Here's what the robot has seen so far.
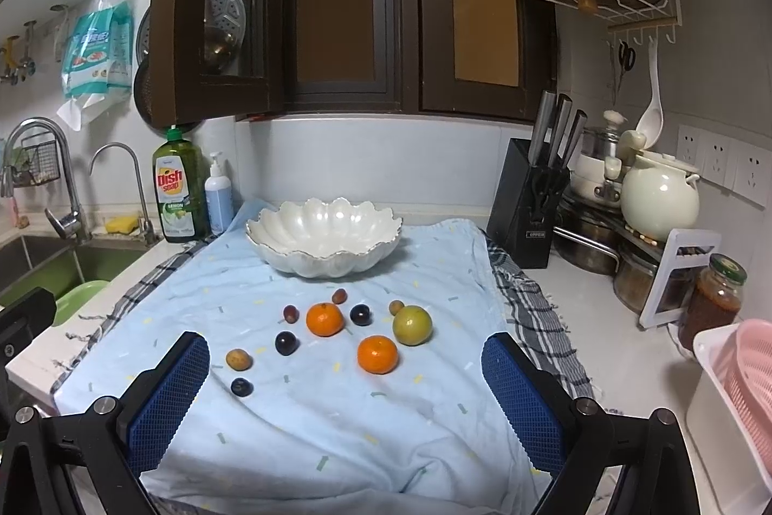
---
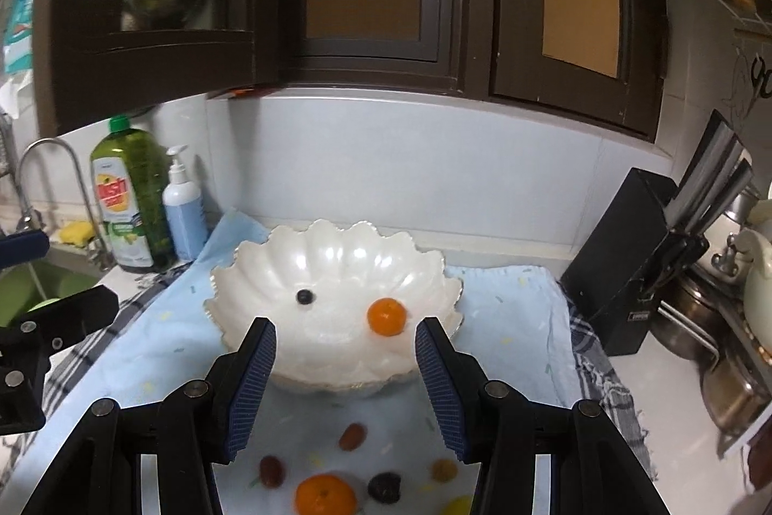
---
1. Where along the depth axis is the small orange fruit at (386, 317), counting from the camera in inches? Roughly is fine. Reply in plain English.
The depth at the small orange fruit at (386, 317) is 14 inches.
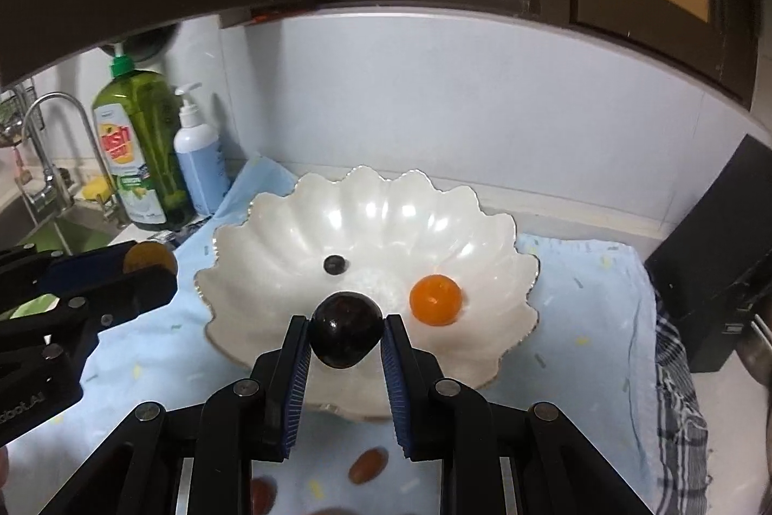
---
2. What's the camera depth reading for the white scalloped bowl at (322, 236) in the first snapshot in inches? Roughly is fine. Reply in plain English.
The white scalloped bowl at (322, 236) in the first snapshot has a depth from the camera of 27 inches.
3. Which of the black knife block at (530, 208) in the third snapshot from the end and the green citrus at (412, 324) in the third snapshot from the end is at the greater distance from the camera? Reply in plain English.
As for the black knife block at (530, 208) in the third snapshot from the end and the green citrus at (412, 324) in the third snapshot from the end, the farther away is the black knife block.
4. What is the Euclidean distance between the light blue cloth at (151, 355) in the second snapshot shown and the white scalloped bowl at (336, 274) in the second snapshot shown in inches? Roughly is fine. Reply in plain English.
Measured in 3D, the distance from the light blue cloth at (151, 355) in the second snapshot shown to the white scalloped bowl at (336, 274) in the second snapshot shown is 11 inches.
